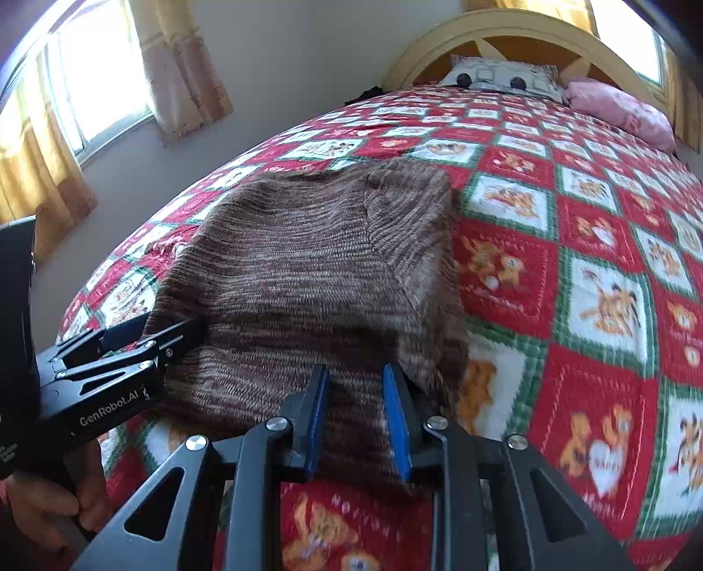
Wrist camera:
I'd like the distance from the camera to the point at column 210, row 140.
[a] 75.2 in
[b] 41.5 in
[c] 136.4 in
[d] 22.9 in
b
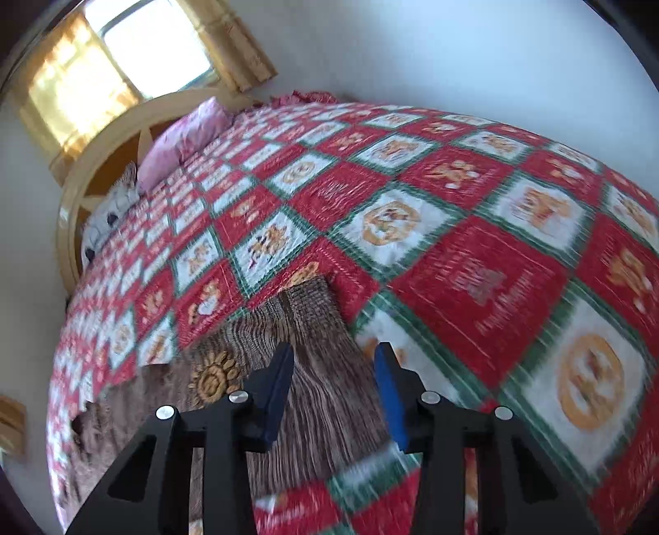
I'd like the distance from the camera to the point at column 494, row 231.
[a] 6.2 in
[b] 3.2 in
a
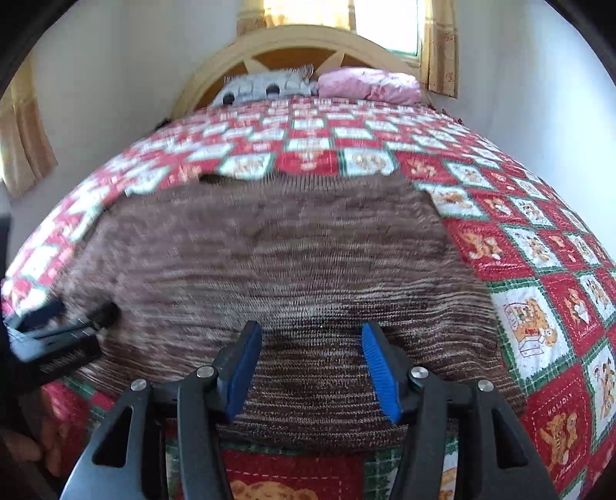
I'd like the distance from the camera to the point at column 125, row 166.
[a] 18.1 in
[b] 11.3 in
a
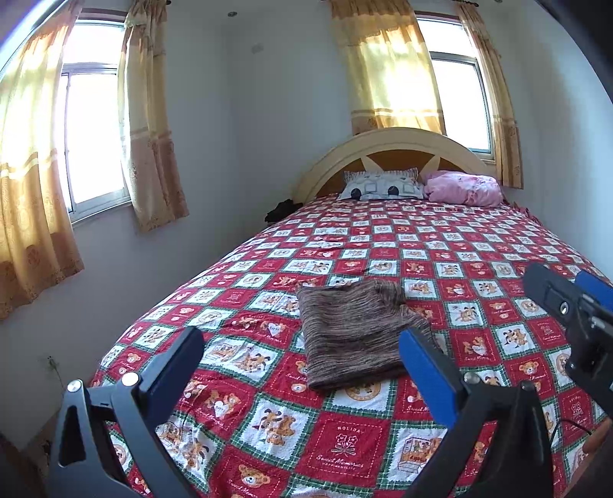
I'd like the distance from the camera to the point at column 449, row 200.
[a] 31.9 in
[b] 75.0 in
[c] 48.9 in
c
